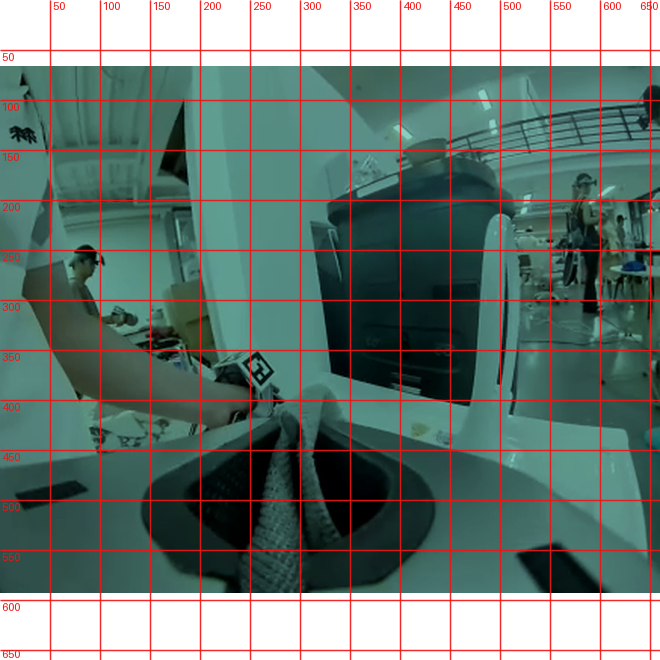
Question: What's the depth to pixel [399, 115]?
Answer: 2963 mm

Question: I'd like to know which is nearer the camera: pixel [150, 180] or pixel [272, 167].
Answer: pixel [272, 167]

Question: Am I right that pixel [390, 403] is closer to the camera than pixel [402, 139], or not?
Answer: yes

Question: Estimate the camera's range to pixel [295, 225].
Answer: 573 mm

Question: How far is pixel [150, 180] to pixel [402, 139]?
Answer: 4080 mm

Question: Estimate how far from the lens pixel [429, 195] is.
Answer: 507 mm

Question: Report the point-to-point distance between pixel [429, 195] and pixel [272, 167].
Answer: 410 mm

